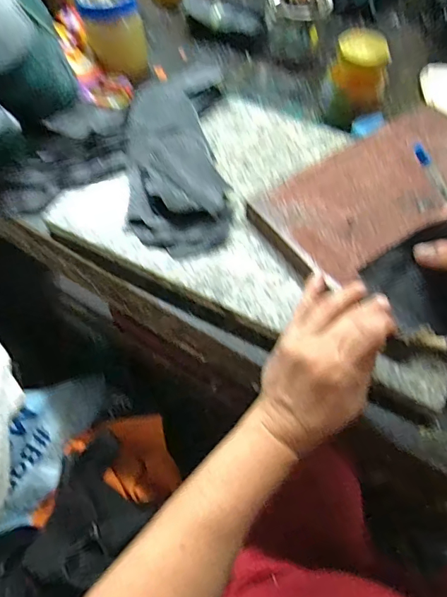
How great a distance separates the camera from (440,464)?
0.339m

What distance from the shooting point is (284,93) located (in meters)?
0.563

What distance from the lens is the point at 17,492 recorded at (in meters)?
0.524

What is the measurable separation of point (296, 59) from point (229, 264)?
36.5cm

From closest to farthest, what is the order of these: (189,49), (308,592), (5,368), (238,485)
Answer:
(238,485)
(308,592)
(5,368)
(189,49)

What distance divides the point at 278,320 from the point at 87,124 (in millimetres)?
345

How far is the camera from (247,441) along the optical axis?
1.106 ft

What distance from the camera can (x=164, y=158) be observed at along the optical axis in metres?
0.446

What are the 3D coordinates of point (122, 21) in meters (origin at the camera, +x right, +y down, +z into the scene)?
(-0.129, -0.352, 0.520)

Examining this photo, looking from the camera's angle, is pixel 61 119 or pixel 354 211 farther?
pixel 61 119

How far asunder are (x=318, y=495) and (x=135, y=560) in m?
0.350

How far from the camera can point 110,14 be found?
50.3 cm

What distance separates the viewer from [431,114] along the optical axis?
1.595 ft

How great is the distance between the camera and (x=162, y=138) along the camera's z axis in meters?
0.459

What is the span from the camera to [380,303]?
0.344 metres

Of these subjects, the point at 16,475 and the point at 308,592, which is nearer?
the point at 308,592

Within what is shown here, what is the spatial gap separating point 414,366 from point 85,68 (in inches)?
20.77

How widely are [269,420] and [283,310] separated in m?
0.097

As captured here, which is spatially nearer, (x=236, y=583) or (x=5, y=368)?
(x=236, y=583)

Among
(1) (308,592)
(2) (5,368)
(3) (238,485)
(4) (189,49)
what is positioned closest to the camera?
(3) (238,485)

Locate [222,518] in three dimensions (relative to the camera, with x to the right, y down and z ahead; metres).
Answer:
(-0.001, 0.157, 0.313)

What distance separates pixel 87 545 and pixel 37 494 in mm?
152

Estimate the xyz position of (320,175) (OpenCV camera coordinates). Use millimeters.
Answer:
(101, -128, 435)
